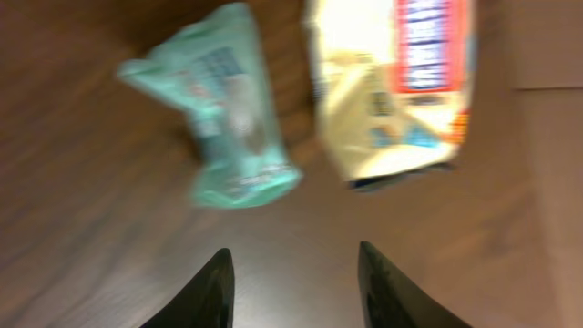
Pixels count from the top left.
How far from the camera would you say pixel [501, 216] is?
0.325 meters

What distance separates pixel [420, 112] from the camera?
0.198 meters

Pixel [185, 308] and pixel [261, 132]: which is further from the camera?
pixel [261, 132]

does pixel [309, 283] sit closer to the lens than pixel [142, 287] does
no

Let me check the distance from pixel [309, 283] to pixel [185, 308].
0.201 meters

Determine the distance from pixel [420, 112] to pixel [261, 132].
0.109 meters

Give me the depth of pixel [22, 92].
0.158 meters

